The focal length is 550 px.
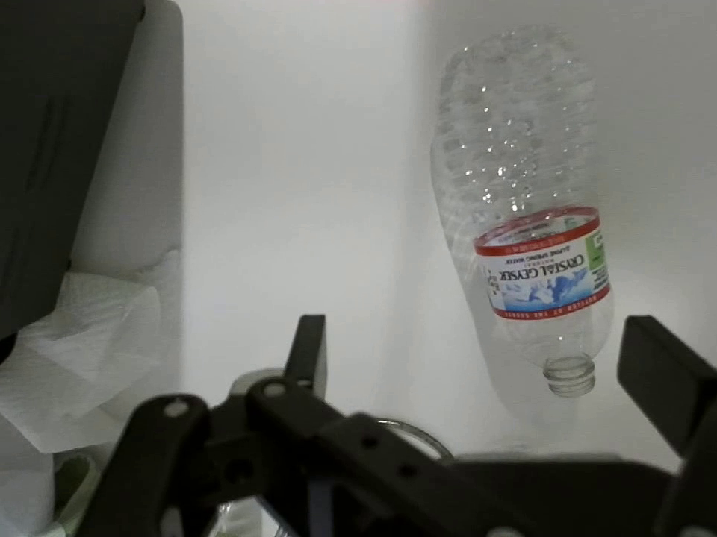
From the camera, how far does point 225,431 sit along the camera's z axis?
0.368ft

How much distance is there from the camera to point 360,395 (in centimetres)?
37.0

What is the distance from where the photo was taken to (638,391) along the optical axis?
149 millimetres

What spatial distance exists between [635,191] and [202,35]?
259 mm

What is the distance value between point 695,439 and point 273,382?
3.13 inches

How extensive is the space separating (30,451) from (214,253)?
187 millimetres

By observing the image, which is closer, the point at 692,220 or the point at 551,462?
the point at 551,462

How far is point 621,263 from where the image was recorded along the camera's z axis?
0.316 m

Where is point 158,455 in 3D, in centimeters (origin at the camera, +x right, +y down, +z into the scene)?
(-3.4, 3.2, 9.5)

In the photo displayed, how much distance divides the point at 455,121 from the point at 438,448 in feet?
0.705

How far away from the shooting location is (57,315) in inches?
13.68

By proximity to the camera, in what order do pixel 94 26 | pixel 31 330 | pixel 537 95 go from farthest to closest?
pixel 31 330 → pixel 537 95 → pixel 94 26

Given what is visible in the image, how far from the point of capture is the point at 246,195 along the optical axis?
339mm

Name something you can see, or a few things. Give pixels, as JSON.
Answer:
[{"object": "water bottle", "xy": [541, 260]}]

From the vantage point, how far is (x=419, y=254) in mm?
334

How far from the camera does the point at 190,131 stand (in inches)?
13.07

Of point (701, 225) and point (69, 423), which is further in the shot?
point (69, 423)

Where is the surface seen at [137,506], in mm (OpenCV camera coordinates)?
(-34, 36, 84)
